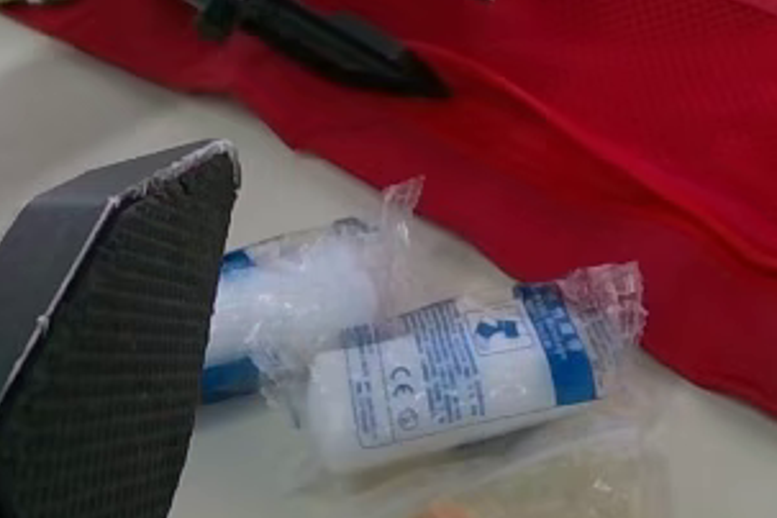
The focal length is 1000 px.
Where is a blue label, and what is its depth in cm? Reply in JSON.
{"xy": [542, 298], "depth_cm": 25.4}
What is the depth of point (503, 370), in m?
0.24
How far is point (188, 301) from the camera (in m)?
0.09
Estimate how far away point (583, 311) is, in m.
0.25
